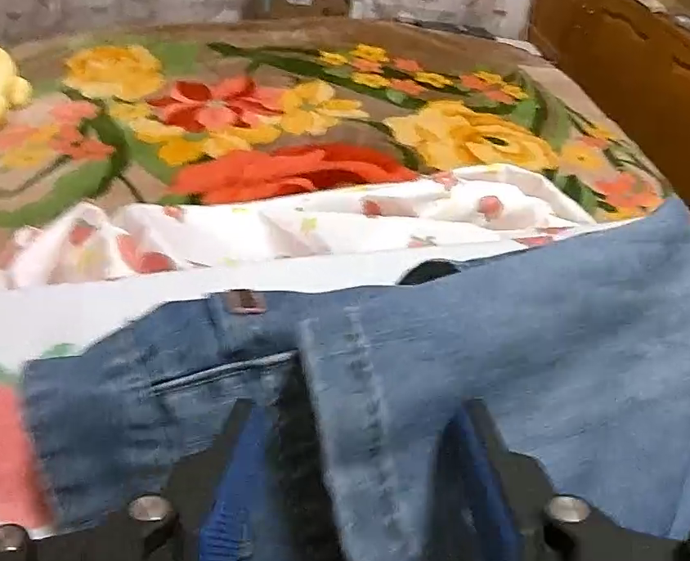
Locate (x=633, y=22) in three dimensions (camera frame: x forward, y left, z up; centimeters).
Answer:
(128.0, -92.3, 83.8)

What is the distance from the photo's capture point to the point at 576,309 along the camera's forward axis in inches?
5.36

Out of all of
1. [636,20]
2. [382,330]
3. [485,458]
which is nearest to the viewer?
[485,458]

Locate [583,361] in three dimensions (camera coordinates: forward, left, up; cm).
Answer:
(13.4, -6.9, -2.3)

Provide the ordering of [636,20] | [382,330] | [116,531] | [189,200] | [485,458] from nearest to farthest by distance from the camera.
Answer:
[116,531] < [485,458] < [382,330] < [189,200] < [636,20]

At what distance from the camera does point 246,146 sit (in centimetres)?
72.3

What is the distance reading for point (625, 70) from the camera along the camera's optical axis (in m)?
1.37

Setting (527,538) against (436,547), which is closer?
(527,538)

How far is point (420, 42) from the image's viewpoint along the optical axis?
1.11m

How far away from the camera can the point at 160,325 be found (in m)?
0.14

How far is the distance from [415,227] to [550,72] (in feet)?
3.01

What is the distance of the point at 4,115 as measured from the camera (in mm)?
657

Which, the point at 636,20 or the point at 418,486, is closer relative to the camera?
the point at 418,486

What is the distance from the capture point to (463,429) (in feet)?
0.35

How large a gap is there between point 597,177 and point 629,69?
86.1cm

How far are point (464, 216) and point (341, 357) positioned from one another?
1.587 ft

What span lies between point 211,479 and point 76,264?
14.97 inches

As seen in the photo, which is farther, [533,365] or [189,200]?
[189,200]

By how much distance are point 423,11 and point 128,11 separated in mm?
1060

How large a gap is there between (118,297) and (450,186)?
0.47 meters

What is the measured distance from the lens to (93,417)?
12.2 cm

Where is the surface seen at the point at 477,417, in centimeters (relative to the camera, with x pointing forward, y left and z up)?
(10.6, -2.9, -3.0)

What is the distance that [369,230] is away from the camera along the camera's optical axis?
1.730 ft
